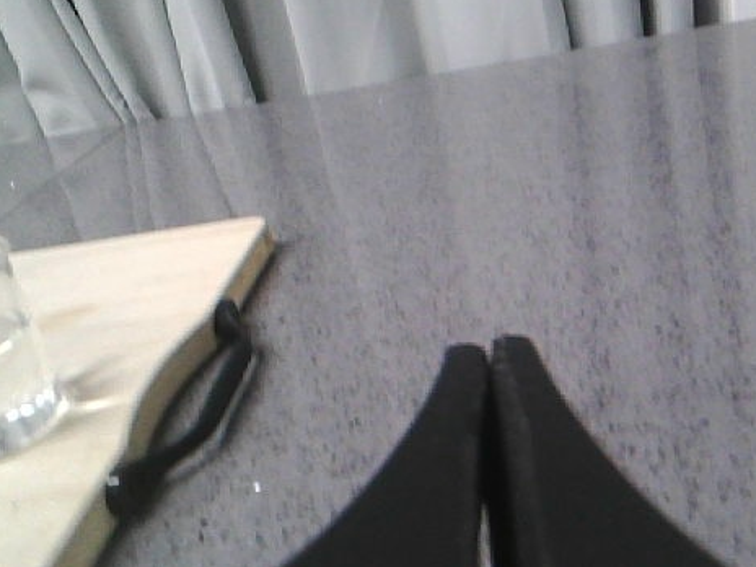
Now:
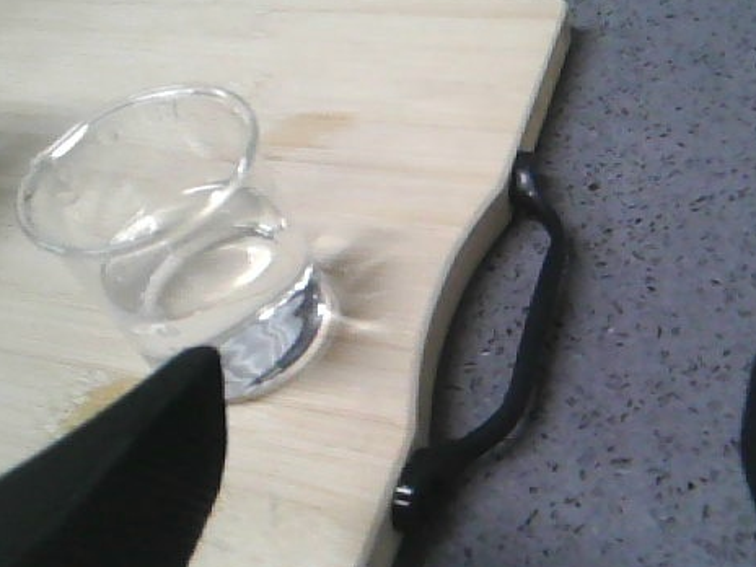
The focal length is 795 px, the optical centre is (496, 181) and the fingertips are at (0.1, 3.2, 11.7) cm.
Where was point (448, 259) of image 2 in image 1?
[161, 360]
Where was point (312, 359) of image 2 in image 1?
[51, 430]
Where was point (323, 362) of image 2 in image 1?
[59, 430]
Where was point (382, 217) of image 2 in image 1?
[112, 350]
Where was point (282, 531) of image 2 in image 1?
[21, 514]
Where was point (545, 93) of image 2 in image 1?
[248, 271]
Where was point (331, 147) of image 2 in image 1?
[78, 323]
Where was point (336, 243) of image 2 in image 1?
[75, 369]
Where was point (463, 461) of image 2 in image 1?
[163, 465]
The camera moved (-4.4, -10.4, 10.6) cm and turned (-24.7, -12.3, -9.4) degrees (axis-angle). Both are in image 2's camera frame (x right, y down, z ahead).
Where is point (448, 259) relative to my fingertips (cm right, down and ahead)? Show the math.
In image 1: (161, 360)
Lens distortion: small
With the camera's turn undone = (161, 360) rotated by (24.7, 12.3, 9.4) degrees = (352, -29)
Parallax in y = -29 − 259 = -288 px
Pixels from centre = -29 − 181 = -210 px
Depth = (focal length × move down − pixels from centre × move ahead) / parallax = (795 × (-10.4) − (-210) × 10.6) / (-288) = (-8268 − (-2226)) / (-288) = -6042 / (-288) = 21.0 cm
Right of the camera = (x − centre x) × depth / focal length = (448 − 496) × 21.0 / 795 = -1.3 cm
Down from the camera = (y − centre y) × depth / focal length = (259 − 181) × 21.0 / 795 = 2.1 cm
Offset = (right, down, depth) − fingertips = (-1.3, 2.1, 21.0) − (0.1, 3.2, 11.7) = (-1.4, -1.1, 9.3) cm
Between the fingers? no
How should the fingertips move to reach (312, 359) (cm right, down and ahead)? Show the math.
In image 1: (51, 430)
Lens distortion: small
With the camera's turn undone = (51, 430) rotated by (24.7, 12.3, 9.4) degrees = (258, 19)
Parallax in y = 19 − 359 = -340 px
Pixels from centre = 19 − 181 = -162 px
Depth = (focal length × move down − pixels from centre × move ahead) / parallax = (795 × (-10.4) − (-162) × 10.6) / (-340) = (-8268 − (-1717.2)) / (-340) = -6550.8 / (-340) = 19.3 cm
Right of the camera = (x − centre x) × depth / focal length = (312 − 496) × 19.3 / 795 = -4.5 cm
Down from the camera = (y − centre y) × depth / focal length = (359 − 181) × 19.3 / 795 = 4.3 cm
Offset = (right, down, depth) − fingertips = (-4.5, 4.3, 19.3) − (0.1, 3.2, 11.7) = (-4.6, 1.1, 7.6) cm
Between the fingers? no
